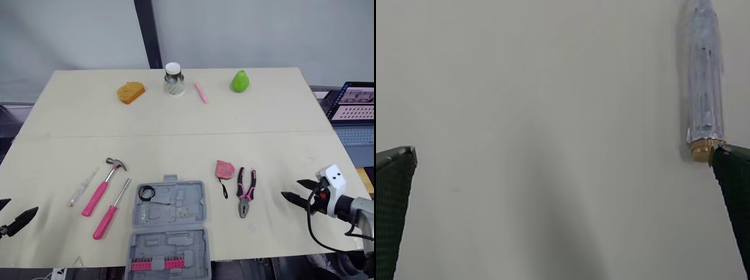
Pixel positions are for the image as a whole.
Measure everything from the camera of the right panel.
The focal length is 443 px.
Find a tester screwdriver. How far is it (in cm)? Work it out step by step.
Pixel: (704, 91)
Opposite edges: (688, 41), (719, 41)
Size in pixels = 719 − 688 = 31 px
Real size ≈ 1.3 cm
Depth = focal length × real size ÷ size in pixels = 443 × 1.3 ÷ 31 = 18.6 cm
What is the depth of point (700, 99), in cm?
17.1
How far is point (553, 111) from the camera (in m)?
0.184
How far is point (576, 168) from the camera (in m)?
0.171
